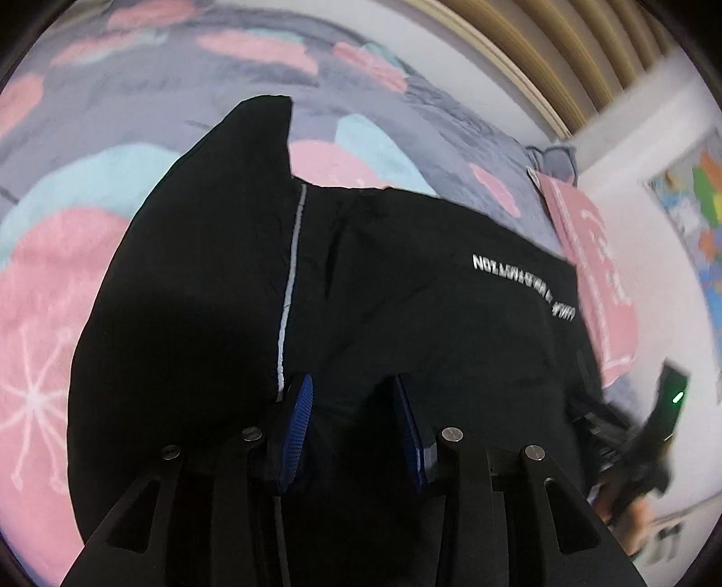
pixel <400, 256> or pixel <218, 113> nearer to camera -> Pixel <400, 256>.
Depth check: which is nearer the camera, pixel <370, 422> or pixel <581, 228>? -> Pixel <370, 422>.
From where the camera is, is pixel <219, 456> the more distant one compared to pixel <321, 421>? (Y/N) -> N.
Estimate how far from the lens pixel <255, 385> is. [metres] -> 0.103 m.
